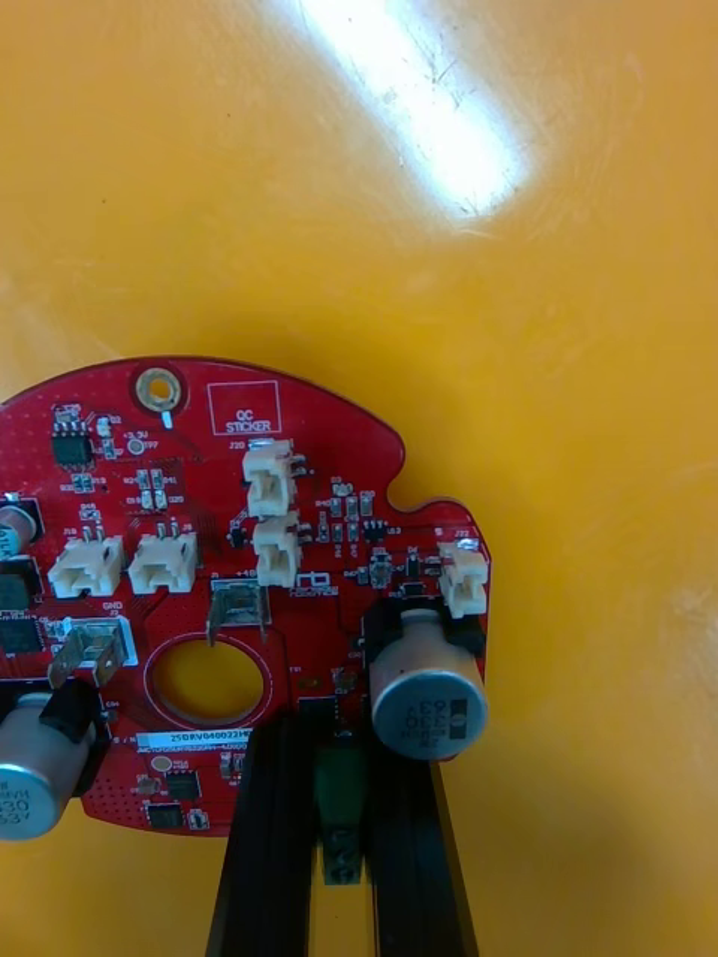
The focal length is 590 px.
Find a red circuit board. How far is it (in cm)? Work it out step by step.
Pixel: (344, 467)
Endpoints: (42, 385), (309, 699)
Size in pixels = √((309 − 42)² + (699 − 385)²) = 412 px
Actual size ≈ 6.2 cm
Distance from the camera = focal length × actual size / size in pixels = 590 × 6.2 / 412 = 8.9 cm
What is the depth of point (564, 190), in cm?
8.4
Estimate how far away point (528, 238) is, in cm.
8.5
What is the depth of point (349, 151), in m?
0.083
